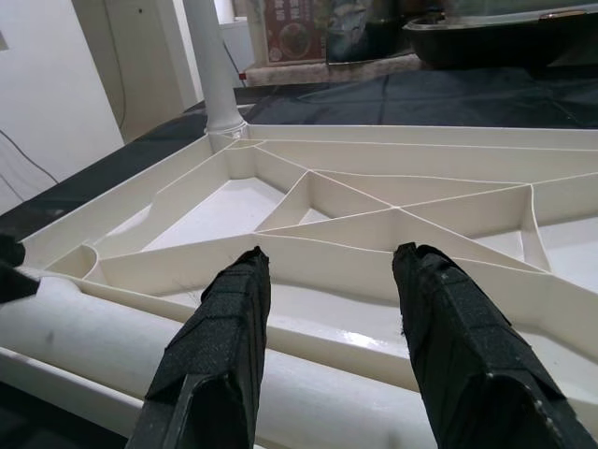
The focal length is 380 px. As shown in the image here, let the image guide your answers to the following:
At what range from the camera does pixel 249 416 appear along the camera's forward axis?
6.8 cm

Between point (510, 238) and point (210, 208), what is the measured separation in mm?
235

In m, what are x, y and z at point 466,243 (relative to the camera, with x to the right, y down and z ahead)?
(0.090, 0.012, 0.203)

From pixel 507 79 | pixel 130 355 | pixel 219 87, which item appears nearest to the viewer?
pixel 130 355

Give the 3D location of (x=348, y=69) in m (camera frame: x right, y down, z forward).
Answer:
(0.140, -0.416, 1.053)

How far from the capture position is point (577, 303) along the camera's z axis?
0.161 meters

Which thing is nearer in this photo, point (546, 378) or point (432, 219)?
point (546, 378)

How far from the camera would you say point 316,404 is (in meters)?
0.122

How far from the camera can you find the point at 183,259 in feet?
0.778

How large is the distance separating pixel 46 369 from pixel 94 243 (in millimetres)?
118

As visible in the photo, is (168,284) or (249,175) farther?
(249,175)

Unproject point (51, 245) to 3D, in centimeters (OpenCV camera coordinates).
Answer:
(-17.3, 1.8, 26.9)

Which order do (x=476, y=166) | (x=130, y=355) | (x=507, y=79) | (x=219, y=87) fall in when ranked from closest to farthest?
1. (x=130, y=355)
2. (x=476, y=166)
3. (x=219, y=87)
4. (x=507, y=79)

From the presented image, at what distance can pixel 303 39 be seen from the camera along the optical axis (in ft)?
3.466

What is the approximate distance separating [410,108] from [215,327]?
1.854 feet

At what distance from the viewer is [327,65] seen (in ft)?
3.433

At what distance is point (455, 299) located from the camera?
0.241ft

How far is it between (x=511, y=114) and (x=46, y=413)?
55.7 cm

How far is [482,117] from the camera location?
498mm

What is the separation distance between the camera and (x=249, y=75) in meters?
1.077

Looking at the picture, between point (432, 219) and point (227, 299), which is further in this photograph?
point (432, 219)

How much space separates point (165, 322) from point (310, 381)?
75mm

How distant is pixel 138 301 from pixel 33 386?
0.204 feet
